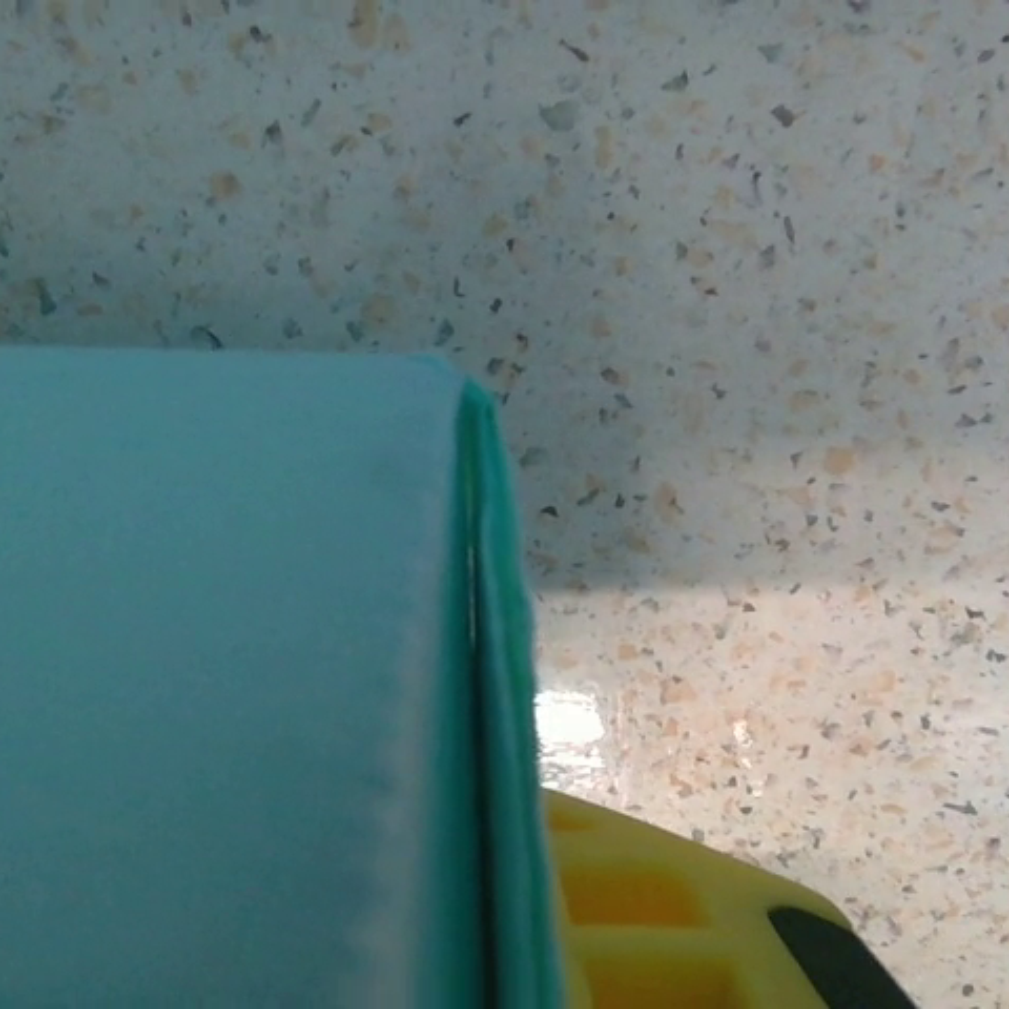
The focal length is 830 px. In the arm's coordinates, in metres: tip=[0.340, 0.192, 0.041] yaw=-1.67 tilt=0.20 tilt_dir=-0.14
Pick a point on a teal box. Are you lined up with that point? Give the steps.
Teal box: pixel (162, 682)
Spot straight below the gripper: (476, 688)
Offset right in the image ≈ -0.027 m
Offset up in the image ≈ 0.026 m
Image right, in the arm's axes = (cos(yaw), sin(yaw)) = (cos(-1.67), sin(-1.67)) = (-0.099, -0.995)
Image up, in the arm's axes = (-sin(yaw), cos(yaw)) = (0.995, -0.099)
Move = offset right × image right + offset up × image up = -0.027 × (-0.099, -0.995) + 0.026 × (0.995, -0.099) = (0.029, 0.024) m
Target = tip + move = (0.340, 0.192) + (0.029, 0.024) = (0.369, 0.216) m
Length of the move = √(0.029² + 0.024²) = 0.038 m
Lined up (within 0.02 m)? 0.038 ≥ 0.02, so no
